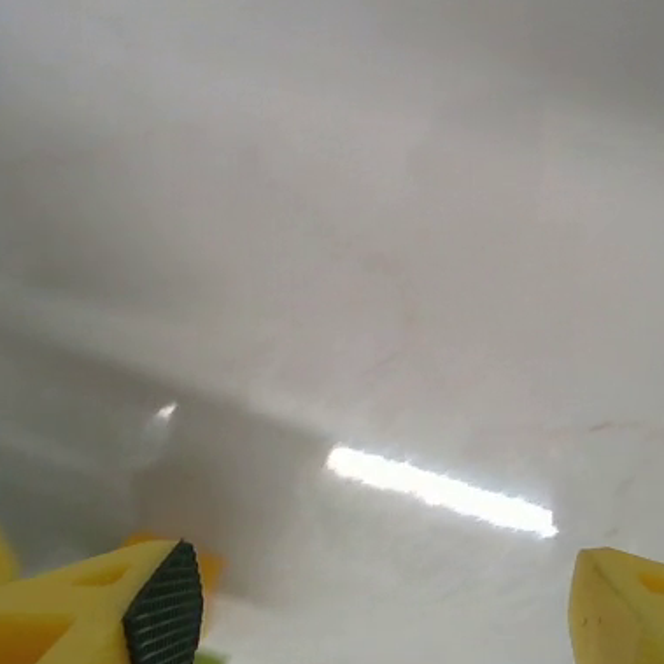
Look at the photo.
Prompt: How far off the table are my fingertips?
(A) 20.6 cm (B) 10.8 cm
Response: (B) 10.8 cm

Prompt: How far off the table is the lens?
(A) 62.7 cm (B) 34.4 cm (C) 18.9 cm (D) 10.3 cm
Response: (C) 18.9 cm

